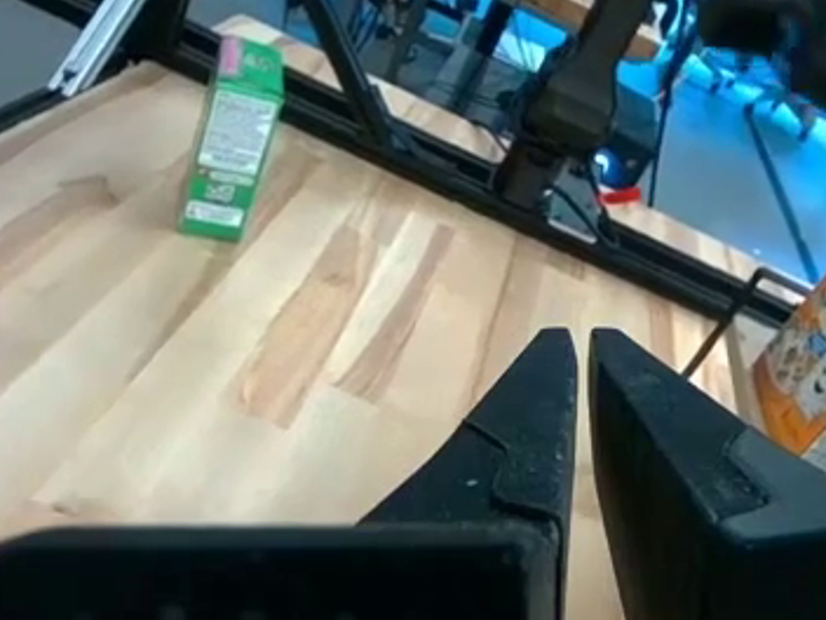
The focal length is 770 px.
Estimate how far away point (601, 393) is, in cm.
9.2
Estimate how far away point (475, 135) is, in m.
0.857
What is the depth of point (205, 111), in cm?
48.9
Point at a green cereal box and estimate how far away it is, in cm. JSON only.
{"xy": [242, 104], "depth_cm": 48.2}
